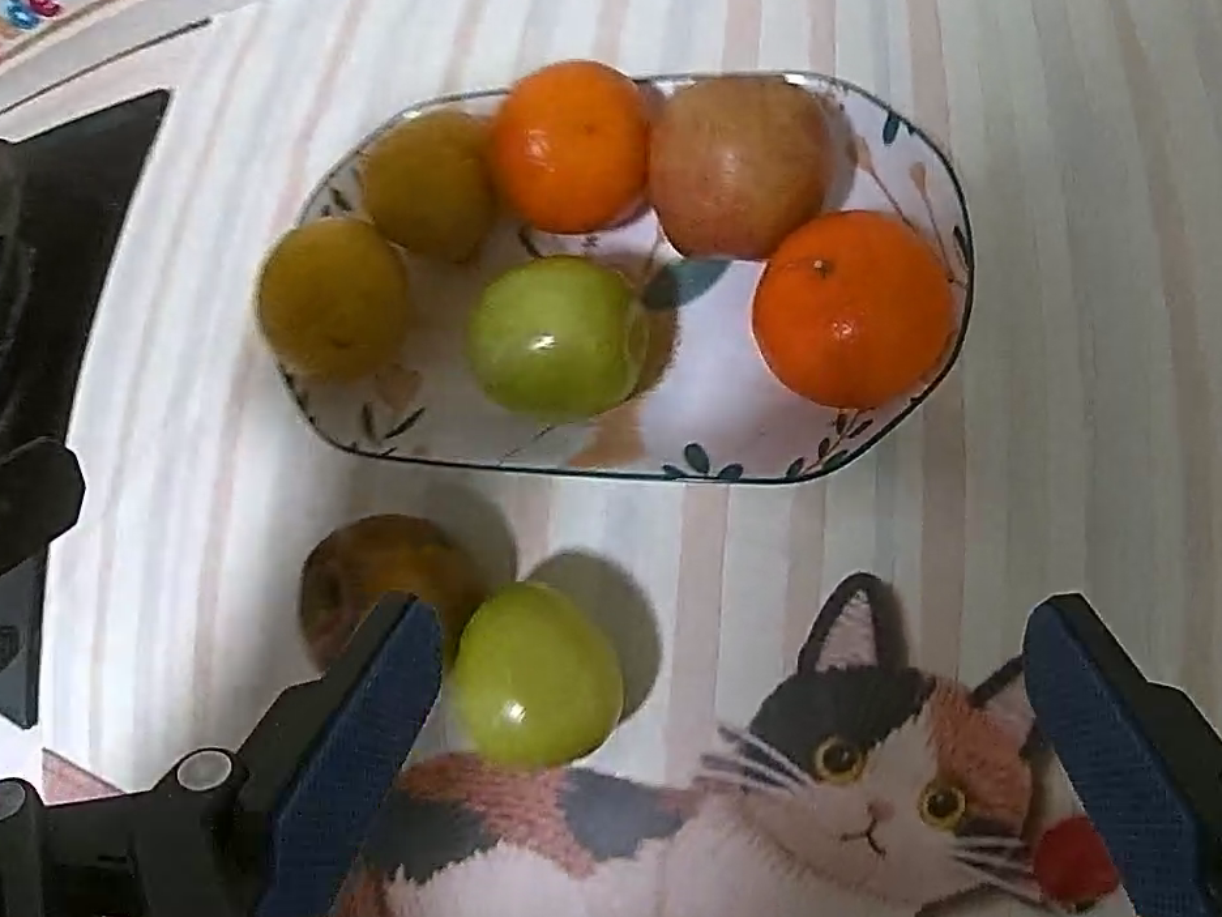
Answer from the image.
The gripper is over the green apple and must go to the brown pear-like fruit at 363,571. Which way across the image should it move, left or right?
left
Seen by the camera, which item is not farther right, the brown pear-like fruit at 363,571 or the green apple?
the brown pear-like fruit
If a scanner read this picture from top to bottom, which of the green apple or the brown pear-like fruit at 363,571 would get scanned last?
the brown pear-like fruit
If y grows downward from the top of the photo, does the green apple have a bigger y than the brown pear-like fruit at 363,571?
no
